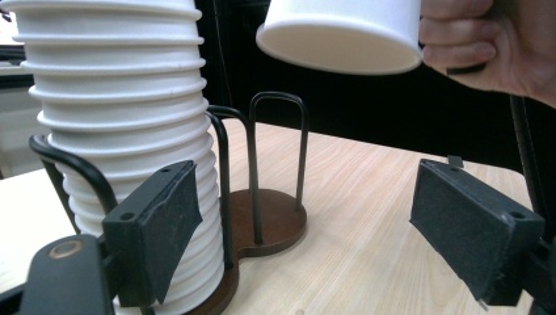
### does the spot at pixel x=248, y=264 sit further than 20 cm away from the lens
Yes.

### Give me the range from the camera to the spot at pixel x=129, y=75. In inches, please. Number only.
5.0

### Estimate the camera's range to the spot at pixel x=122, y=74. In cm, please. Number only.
12.4

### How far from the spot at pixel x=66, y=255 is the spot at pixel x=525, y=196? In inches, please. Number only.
18.5

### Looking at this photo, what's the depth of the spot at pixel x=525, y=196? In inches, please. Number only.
14.2

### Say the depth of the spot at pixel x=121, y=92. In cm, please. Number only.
12.8

